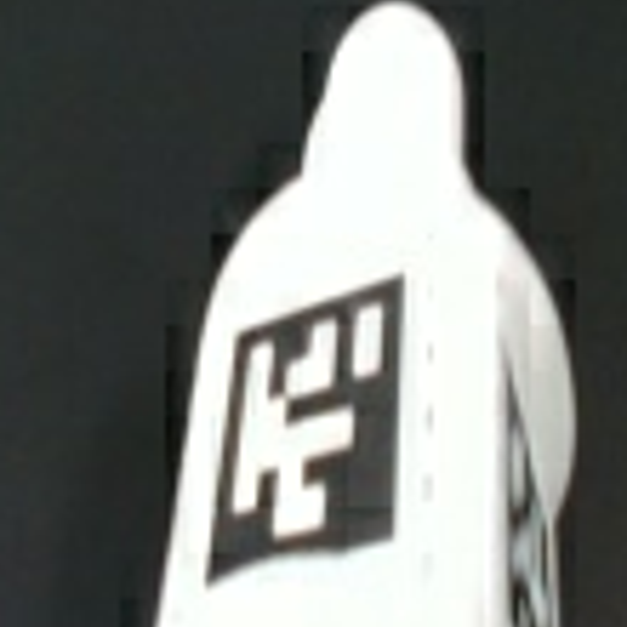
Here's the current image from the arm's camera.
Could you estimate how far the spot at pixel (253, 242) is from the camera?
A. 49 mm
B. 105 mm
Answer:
B.
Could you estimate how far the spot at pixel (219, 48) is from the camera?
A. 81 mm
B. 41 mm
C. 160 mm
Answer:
C.
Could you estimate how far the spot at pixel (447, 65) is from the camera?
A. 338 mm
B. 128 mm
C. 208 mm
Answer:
B.
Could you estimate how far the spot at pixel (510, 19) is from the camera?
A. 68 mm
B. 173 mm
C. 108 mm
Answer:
B.
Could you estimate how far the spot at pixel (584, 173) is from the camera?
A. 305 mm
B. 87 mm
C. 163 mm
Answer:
C.
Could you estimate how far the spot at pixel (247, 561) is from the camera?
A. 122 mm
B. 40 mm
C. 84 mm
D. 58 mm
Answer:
C.
